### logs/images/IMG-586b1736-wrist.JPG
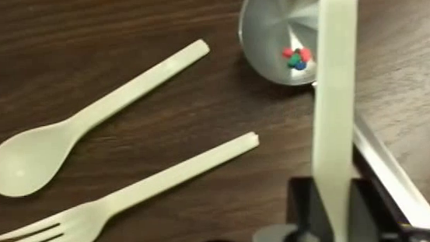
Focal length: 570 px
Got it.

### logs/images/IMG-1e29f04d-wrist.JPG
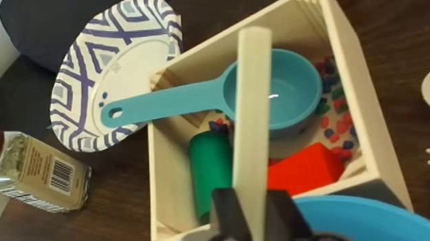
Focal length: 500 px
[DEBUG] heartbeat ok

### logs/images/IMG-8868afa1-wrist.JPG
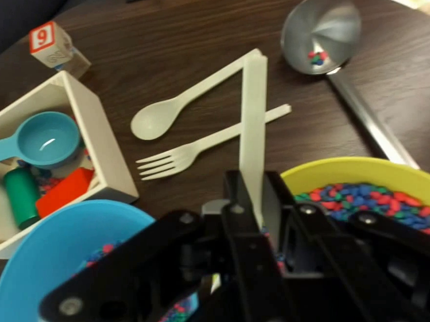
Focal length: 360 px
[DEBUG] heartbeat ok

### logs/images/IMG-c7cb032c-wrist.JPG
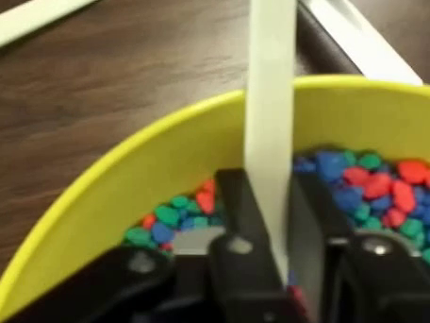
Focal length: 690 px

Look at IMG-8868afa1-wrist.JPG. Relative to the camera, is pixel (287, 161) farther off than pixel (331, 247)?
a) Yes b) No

a

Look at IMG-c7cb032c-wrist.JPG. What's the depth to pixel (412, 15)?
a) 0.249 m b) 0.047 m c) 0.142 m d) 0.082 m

a

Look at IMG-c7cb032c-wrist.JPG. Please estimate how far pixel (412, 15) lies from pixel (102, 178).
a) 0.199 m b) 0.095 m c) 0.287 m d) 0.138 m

d

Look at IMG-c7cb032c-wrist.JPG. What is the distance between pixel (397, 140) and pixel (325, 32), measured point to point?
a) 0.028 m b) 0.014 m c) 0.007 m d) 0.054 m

d

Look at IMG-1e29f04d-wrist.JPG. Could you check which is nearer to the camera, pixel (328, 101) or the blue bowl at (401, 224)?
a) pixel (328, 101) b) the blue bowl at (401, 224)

b

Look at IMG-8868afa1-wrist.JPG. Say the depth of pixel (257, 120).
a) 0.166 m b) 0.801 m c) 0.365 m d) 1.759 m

a

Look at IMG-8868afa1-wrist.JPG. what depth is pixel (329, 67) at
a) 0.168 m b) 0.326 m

b

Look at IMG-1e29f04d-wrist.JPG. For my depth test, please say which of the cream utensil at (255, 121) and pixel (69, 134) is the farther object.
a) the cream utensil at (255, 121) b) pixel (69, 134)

b

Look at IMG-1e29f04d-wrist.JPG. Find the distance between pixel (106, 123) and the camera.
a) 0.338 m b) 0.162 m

a

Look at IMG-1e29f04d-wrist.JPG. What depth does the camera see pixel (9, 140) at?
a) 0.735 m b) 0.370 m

b

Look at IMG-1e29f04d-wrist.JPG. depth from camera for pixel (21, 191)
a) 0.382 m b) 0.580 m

a

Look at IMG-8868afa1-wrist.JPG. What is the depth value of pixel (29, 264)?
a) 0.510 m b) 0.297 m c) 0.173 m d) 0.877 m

b

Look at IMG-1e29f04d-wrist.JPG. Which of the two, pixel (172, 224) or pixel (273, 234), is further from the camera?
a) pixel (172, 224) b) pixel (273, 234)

a

